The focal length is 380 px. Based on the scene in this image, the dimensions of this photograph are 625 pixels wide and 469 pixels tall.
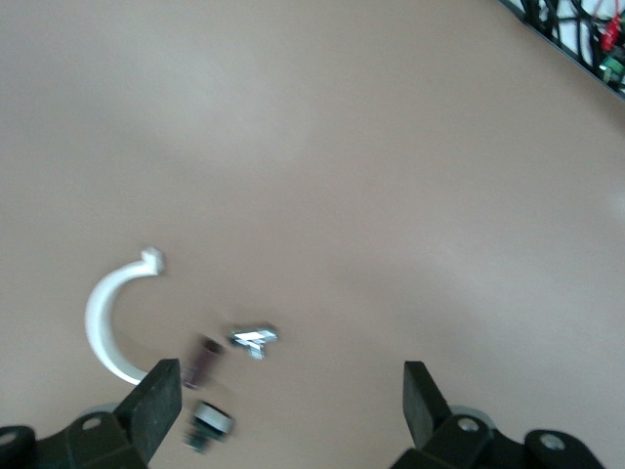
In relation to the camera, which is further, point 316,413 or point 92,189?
point 316,413

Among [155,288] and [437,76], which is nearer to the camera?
[437,76]

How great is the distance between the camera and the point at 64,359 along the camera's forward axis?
513mm

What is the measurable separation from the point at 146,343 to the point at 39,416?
19.2cm

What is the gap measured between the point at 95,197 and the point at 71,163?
52 millimetres

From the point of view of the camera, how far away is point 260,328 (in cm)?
49.6

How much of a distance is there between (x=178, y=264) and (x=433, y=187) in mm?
341

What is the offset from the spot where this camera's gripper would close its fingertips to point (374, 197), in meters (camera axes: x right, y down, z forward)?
(0.084, -0.114, 0.312)

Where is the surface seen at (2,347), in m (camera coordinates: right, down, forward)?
(-0.427, 0.148, 0.513)

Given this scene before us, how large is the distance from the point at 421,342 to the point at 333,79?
353mm

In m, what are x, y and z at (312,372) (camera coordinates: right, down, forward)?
(-0.004, 0.180, 0.507)

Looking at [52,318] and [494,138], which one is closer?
[494,138]

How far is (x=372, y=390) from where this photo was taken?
0.508 metres

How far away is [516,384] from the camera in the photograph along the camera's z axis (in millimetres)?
503

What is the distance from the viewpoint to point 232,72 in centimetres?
46.1

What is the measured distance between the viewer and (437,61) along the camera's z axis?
454 mm

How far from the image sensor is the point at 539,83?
0.455 m

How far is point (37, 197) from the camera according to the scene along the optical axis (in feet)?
1.595

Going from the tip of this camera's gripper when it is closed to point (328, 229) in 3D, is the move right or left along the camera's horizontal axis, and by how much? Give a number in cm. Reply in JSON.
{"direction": "right", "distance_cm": 2.7}

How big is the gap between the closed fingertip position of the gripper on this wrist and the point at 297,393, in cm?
37.7

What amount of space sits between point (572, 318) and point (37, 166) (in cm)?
72.0

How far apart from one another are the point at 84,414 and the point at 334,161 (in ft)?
1.601

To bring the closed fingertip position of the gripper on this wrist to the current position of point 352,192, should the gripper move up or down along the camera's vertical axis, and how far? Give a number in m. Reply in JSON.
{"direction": "up", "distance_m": 0.120}

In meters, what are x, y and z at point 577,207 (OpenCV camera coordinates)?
(0.330, -0.039, 0.472)

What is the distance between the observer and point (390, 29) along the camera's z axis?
0.451 metres
